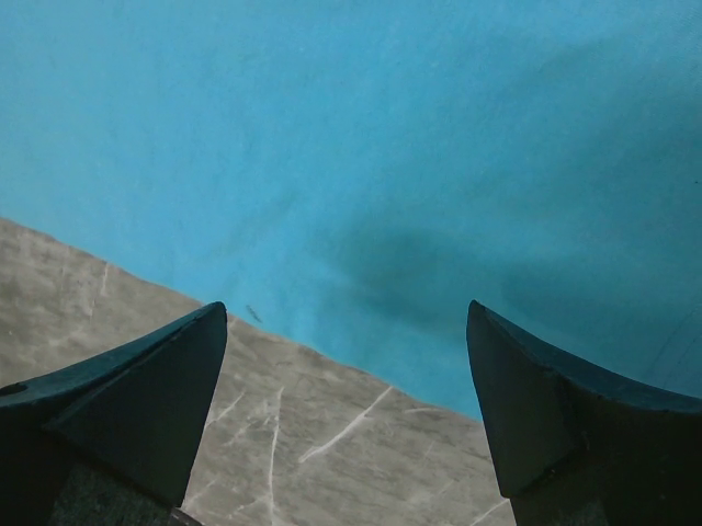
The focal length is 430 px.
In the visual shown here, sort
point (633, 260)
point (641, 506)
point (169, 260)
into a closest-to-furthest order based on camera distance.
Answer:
point (641, 506) < point (633, 260) < point (169, 260)

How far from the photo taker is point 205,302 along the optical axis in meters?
0.22

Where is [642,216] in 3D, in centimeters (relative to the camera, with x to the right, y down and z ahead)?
(9.3, -1.5, 14.0)

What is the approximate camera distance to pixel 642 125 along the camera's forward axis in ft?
0.43

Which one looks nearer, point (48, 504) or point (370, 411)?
point (48, 504)

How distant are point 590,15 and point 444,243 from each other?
8.5 cm

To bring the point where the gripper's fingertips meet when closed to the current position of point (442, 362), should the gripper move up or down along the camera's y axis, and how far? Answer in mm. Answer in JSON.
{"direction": "down", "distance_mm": 25}

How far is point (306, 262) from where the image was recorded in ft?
0.62

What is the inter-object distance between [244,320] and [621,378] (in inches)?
6.71

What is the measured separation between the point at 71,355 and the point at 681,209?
13.00 inches

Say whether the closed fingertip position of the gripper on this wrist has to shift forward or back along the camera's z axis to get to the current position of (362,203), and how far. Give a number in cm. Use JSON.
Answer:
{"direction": "forward", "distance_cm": 2.2}

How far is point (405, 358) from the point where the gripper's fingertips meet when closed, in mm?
54

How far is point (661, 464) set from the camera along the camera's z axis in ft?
0.18

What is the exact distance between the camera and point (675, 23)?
0.12 metres

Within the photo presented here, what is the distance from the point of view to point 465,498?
207mm

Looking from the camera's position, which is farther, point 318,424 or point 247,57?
point 318,424

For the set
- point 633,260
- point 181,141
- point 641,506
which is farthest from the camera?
point 181,141

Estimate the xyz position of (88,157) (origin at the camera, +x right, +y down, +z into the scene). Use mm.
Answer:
(-135, -51, 212)

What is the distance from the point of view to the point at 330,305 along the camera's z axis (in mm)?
194

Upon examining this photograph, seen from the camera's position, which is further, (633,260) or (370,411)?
(370,411)

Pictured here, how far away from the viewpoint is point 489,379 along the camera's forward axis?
12.1 cm

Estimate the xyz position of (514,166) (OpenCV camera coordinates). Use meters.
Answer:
(0.053, -0.033, 0.148)

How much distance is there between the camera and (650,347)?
15.3 centimetres

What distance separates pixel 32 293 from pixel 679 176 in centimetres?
33.6

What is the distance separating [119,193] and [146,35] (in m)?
0.08

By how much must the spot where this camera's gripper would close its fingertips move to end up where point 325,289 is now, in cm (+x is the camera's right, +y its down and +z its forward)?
(-1.0, -0.6, 4.3)

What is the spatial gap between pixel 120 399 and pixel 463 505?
184 mm
